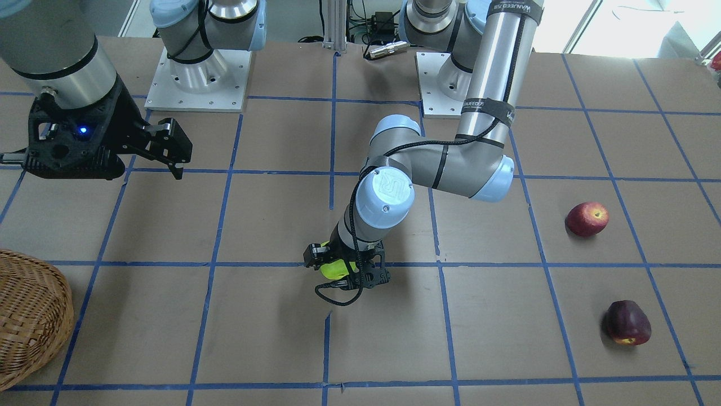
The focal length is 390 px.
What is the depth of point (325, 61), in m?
1.159
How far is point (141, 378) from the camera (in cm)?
72.4
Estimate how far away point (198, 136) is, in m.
1.009
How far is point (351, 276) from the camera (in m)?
0.630
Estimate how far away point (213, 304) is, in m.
0.799
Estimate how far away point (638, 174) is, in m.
1.004
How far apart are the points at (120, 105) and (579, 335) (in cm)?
87.9
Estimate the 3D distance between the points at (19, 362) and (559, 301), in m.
1.050
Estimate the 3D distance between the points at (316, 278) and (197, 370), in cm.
28.0
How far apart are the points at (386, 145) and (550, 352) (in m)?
0.544
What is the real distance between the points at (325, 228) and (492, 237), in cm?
38.4
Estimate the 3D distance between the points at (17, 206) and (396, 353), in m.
0.896
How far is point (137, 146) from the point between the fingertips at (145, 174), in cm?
8.8
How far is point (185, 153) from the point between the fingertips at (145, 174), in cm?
9.5
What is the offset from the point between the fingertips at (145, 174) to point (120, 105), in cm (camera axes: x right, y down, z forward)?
4.9, -6.1, -13.5
